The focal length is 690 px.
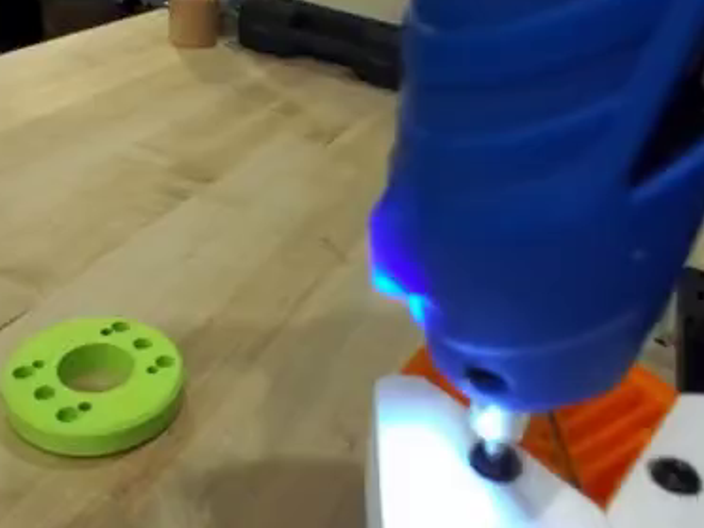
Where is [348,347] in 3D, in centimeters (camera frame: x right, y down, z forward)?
(-0.2, 5.3, 42.6)

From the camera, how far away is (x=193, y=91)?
73.2 centimetres

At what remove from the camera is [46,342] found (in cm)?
36.0

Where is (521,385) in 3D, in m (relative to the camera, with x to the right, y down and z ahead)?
(0.031, 0.022, 0.126)

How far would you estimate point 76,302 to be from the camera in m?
0.419

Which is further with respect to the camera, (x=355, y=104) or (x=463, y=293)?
(x=355, y=104)

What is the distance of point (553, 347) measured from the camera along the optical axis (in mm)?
120

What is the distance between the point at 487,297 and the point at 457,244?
11 mm

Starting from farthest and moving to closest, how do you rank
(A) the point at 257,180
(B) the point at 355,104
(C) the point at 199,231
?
(B) the point at 355,104, (A) the point at 257,180, (C) the point at 199,231

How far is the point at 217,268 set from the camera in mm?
473

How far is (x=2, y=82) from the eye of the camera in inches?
26.42

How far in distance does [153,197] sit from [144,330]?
188 mm

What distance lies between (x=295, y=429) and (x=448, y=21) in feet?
0.961

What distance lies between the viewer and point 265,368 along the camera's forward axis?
15.67 inches

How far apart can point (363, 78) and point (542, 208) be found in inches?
30.21

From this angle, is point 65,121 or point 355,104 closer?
point 65,121

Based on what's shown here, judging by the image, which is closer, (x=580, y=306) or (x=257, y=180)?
(x=580, y=306)

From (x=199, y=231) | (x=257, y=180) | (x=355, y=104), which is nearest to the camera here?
(x=199, y=231)

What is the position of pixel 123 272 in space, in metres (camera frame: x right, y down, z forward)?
(-0.151, 0.006, 0.452)

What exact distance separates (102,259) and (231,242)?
0.091m

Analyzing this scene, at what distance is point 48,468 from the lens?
31.8 cm

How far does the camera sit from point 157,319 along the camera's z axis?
1.376ft

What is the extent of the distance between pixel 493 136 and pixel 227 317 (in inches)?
13.68
